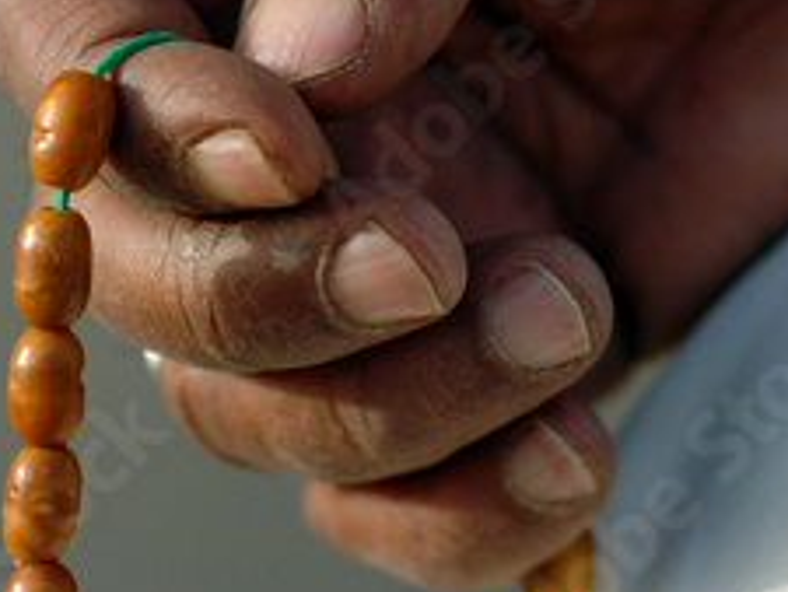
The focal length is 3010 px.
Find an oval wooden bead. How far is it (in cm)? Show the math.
Location: (47, 387)
Endpoints: (43, 446), (47, 331)
Apparent size = sqrt((47 - 43)^2 + (446 - 331)^2) = 115 px
Actual size: about 1.2 cm
Distance from the camera = focal length * actual size / apparent size = 3010 * 1.2 / 115 = 31.4 cm
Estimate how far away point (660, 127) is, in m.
0.404
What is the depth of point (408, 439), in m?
0.347
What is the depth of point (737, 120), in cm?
39.6
